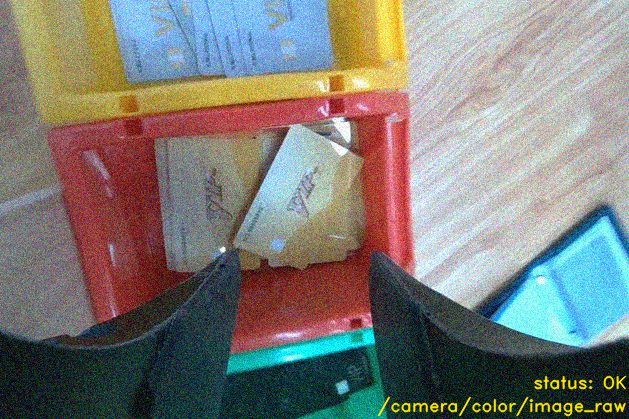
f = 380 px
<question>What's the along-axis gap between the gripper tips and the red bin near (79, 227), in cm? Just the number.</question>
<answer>2.0</answer>
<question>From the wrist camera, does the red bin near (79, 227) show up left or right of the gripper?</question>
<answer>left</answer>
